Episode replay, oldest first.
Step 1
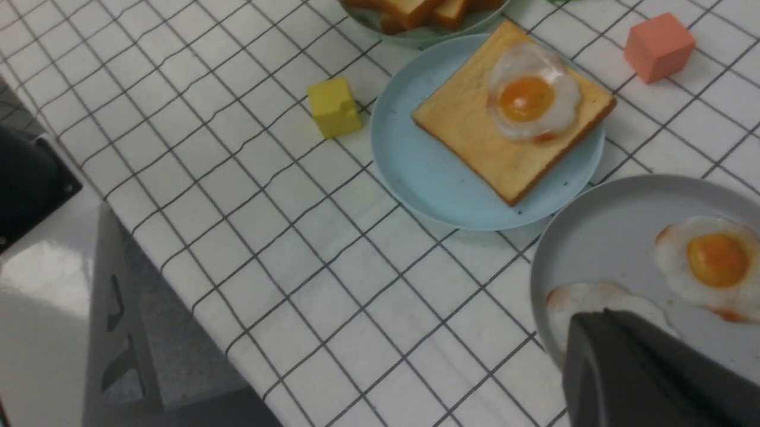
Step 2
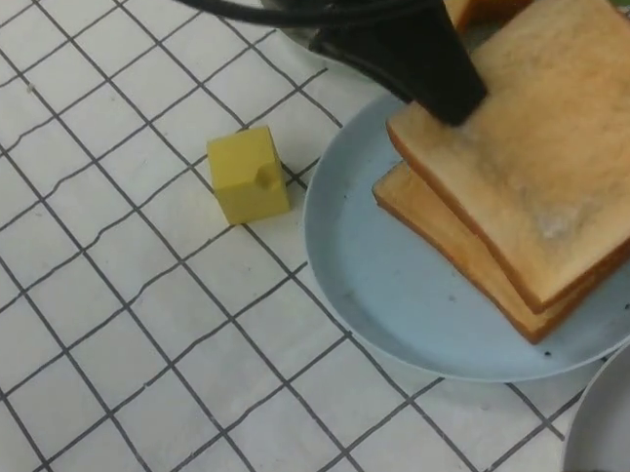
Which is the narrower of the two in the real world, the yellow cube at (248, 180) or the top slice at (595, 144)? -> the yellow cube
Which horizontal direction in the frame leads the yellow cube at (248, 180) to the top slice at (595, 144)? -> right
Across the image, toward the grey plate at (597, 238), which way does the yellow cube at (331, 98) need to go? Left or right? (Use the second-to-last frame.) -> right
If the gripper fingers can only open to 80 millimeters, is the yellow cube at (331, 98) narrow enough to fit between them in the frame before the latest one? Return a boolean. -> true
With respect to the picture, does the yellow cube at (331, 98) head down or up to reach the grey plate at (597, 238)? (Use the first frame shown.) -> down
